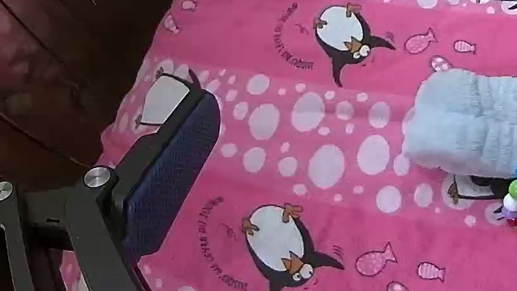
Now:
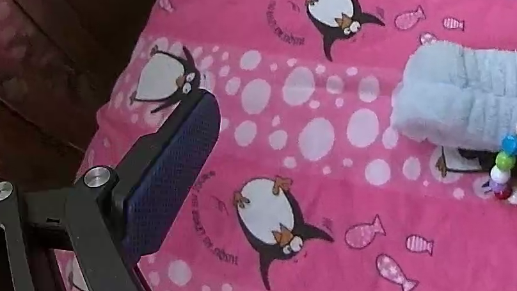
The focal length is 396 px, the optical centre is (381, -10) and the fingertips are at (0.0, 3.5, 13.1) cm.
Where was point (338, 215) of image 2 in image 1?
[349, 243]
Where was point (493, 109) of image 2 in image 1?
[507, 138]
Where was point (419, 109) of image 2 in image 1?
[432, 138]
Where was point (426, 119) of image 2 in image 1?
[439, 149]
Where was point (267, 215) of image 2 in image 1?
[276, 242]
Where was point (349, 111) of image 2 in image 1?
[360, 138]
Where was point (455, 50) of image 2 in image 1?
[469, 78]
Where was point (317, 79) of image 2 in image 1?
[327, 104]
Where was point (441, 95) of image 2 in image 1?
[455, 124]
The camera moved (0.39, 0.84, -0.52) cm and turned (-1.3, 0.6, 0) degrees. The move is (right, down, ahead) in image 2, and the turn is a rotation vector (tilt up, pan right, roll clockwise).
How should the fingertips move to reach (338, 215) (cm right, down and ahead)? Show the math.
Same point in image 1: (349, 243)
Lens distortion: too large to triangulate
Estimated depth ≈ 17.3 cm
Right of the camera ≈ -2.1 cm
Down from the camera ≈ 11.2 cm
Offset = (right, down, depth) - fingertips = (-2.1, 11.2, 17.3) - (0.0, 3.5, 13.1) = (-2.1, 7.7, 4.2) cm
Between the fingers? no
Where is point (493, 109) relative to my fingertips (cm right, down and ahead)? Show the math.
Same point in image 1: (507, 138)
Lens distortion: too large to triangulate
Estimated depth ≈ 16.7 cm
Right of the camera ≈ 5.0 cm
Down from the camera ≈ 5.3 cm
Offset = (right, down, depth) - fingertips = (5.0, 5.3, 16.7) - (0.0, 3.5, 13.1) = (5.0, 1.8, 3.6) cm
Between the fingers? no
